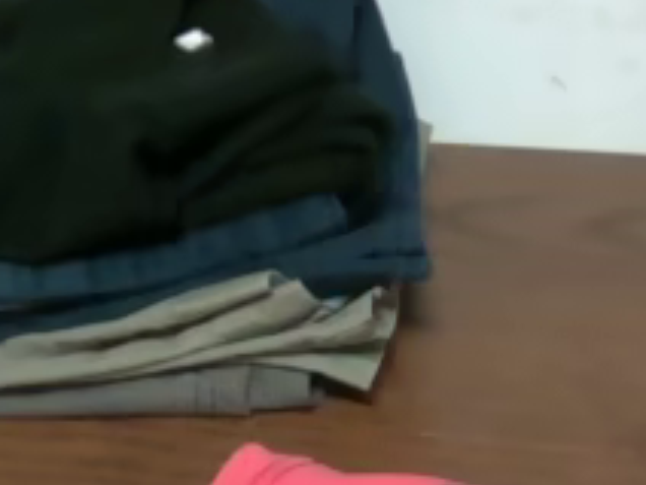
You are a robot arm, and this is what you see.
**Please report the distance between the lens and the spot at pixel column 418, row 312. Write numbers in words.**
forty-five centimetres

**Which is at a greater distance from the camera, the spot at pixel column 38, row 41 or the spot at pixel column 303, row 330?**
the spot at pixel column 38, row 41

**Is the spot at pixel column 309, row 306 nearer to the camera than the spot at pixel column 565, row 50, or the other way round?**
the spot at pixel column 309, row 306

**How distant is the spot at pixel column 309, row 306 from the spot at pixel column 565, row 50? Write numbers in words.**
twenty-eight centimetres

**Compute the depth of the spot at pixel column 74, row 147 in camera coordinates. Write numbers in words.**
thirty-nine centimetres

